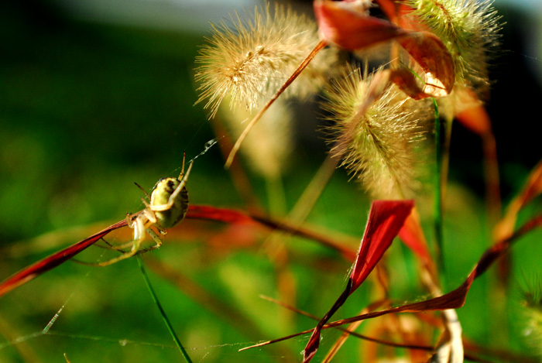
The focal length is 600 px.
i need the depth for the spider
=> About 9.7 cm.
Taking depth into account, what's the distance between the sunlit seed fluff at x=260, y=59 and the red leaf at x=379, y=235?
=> That's roughly 3.8 cm.
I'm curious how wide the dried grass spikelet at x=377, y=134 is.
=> I'd say 1.9 cm.
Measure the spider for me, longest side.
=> around 2.2 cm
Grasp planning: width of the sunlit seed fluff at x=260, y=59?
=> About 1.6 cm.
